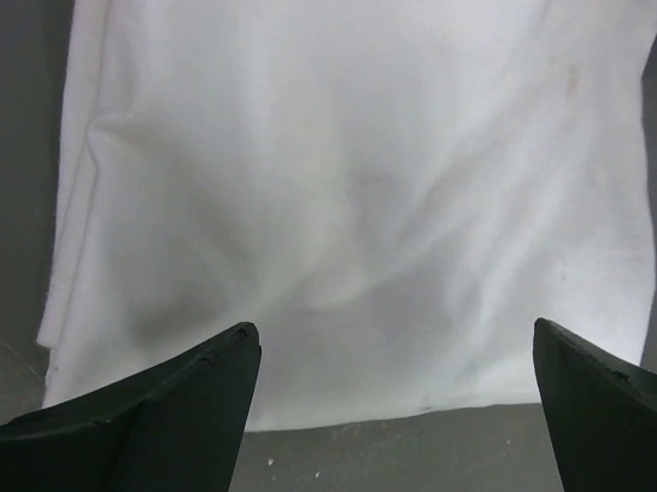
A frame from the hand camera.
Give the straight-line distance between the fabric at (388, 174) and the tool tip. In cm, please. No need to be exact. Just the number.
Answer:
6
